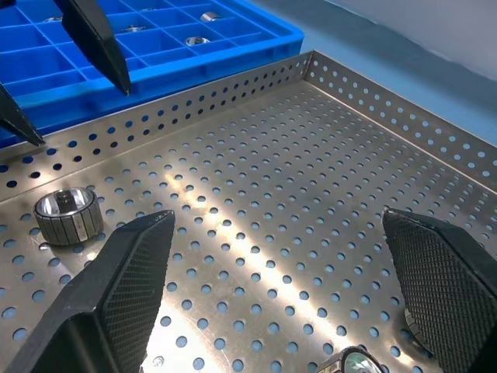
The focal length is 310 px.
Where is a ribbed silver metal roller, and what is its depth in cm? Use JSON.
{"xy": [67, 215], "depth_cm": 19.9}
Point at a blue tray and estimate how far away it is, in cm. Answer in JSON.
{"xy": [60, 92], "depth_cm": 25.6}
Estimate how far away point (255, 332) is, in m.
0.197
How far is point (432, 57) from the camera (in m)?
0.642
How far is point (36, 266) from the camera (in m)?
0.201
